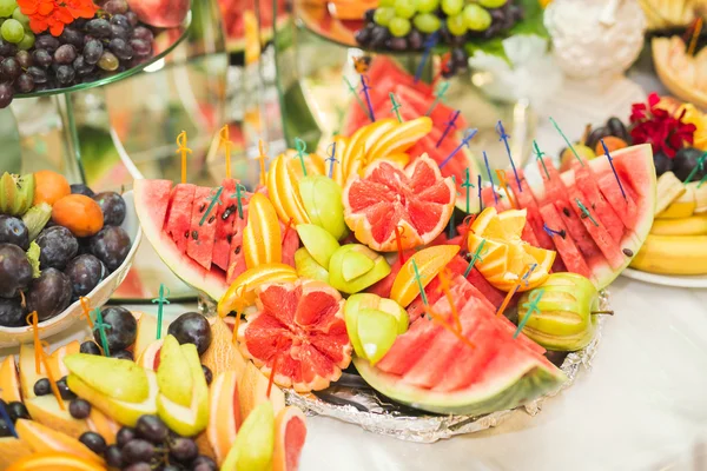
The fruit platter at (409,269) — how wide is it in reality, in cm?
46.8 cm
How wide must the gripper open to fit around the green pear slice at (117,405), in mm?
50 mm
